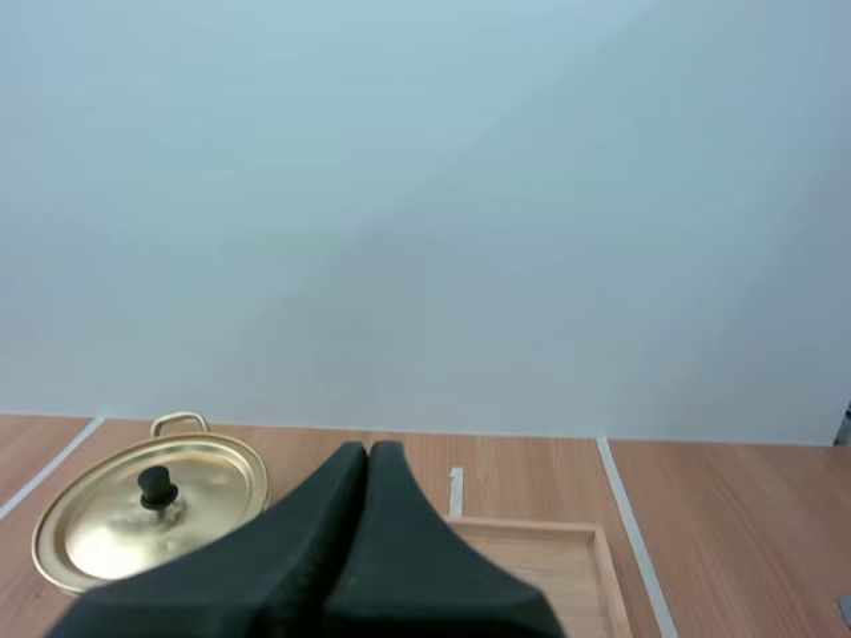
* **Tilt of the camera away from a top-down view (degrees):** 64 deg
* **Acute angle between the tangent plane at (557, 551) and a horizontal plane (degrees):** 2 deg
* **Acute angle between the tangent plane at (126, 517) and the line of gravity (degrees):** 84 deg
